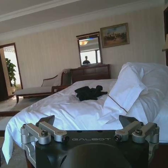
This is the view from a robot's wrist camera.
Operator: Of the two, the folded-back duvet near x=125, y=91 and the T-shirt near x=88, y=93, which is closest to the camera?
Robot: I'd say the folded-back duvet.
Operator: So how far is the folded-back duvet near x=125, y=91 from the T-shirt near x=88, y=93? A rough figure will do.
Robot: I get 0.5 metres.
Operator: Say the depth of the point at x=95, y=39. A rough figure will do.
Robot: About 4.3 metres.
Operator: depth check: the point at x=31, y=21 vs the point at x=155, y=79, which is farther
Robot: The point at x=31, y=21, by depth.
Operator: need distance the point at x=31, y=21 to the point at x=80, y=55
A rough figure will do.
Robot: About 1.8 metres.
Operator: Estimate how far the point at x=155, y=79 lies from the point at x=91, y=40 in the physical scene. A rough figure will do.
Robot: It's about 3.5 metres.
